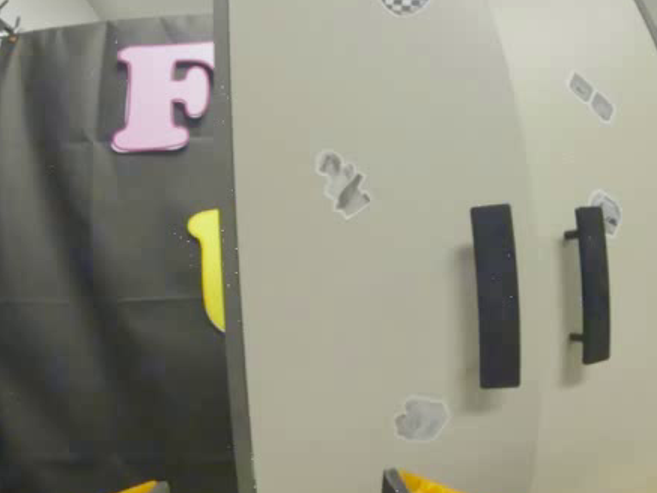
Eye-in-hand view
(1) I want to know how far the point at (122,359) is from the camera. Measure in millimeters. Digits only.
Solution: 963
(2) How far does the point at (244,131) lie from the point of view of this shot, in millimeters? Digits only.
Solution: 479
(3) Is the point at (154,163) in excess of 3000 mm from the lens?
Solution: no
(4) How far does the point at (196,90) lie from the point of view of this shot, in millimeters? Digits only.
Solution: 1162
